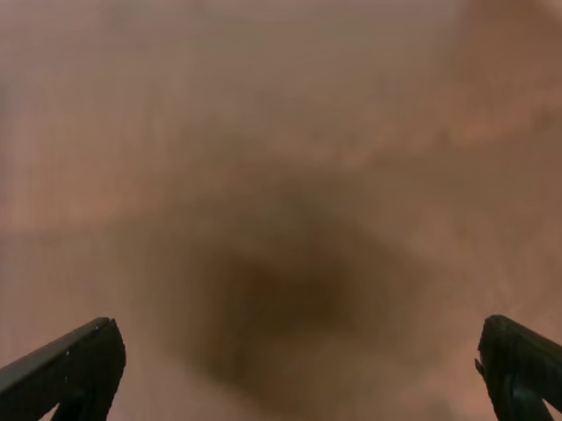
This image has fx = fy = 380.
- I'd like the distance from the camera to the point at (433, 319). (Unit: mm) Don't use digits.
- Two hundred fifty-one millimetres
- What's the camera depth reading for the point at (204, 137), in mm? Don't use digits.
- Three hundred twenty-six millimetres
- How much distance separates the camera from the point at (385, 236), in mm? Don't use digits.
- Two hundred eighty-four millimetres
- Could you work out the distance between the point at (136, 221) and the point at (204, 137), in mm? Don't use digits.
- Ninety-three millimetres
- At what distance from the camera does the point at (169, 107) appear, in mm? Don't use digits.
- Three hundred forty-three millimetres
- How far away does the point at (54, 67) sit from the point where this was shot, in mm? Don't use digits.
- Three hundred sixty-one millimetres
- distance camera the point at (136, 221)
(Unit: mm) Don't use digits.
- Two hundred seventy-eight millimetres
